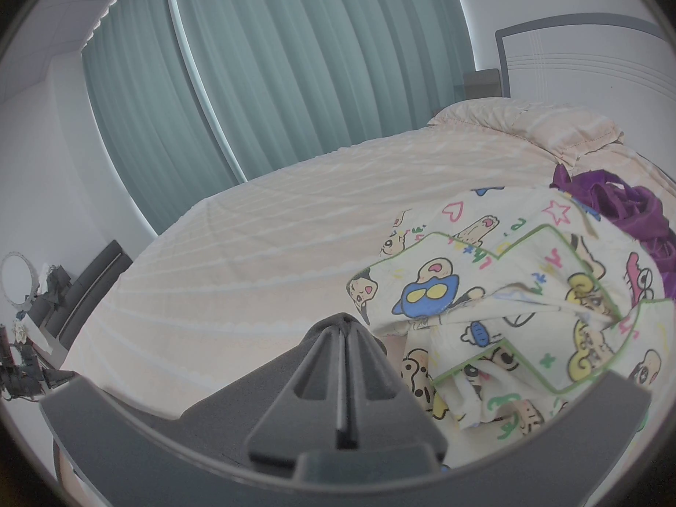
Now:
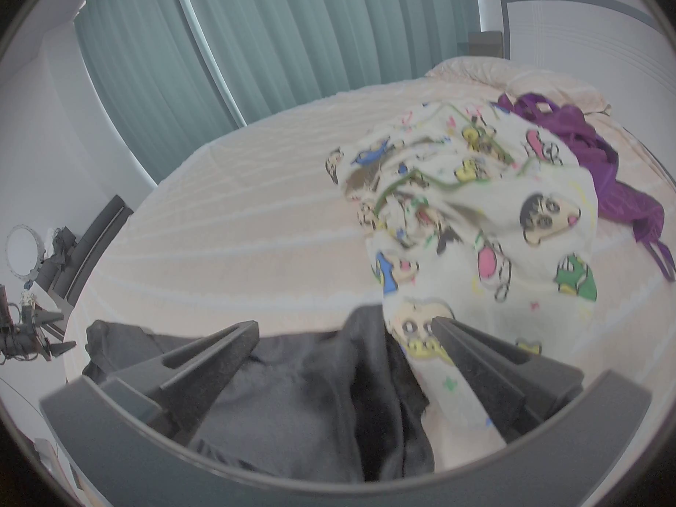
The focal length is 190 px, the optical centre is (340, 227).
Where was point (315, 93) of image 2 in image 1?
[316, 148]
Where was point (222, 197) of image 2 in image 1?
[212, 290]
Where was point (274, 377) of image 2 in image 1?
out of view
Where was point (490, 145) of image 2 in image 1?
[601, 298]
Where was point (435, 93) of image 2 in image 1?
[449, 148]
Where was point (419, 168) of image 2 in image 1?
[510, 344]
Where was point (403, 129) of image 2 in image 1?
[473, 254]
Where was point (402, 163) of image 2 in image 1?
[480, 323]
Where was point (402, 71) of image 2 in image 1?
[402, 120]
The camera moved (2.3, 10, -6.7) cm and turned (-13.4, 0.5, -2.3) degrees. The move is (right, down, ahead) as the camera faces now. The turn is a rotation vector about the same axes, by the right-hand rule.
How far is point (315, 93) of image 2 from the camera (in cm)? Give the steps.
In image 1: (316, 148)
Lens distortion: too large to triangulate
Depth by eye: about 112.7 cm
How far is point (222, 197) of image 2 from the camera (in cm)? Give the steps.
In image 1: (212, 290)
Lens distortion: too large to triangulate
Depth by eye: about 38.0 cm
